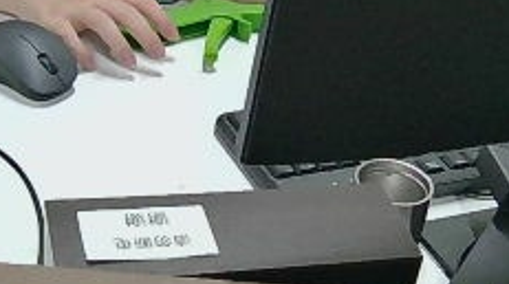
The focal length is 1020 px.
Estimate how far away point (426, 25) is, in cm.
55.2
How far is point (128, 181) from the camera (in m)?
0.776
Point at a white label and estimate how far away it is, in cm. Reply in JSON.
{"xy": [146, 232], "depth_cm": 62.0}
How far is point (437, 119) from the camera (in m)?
0.602
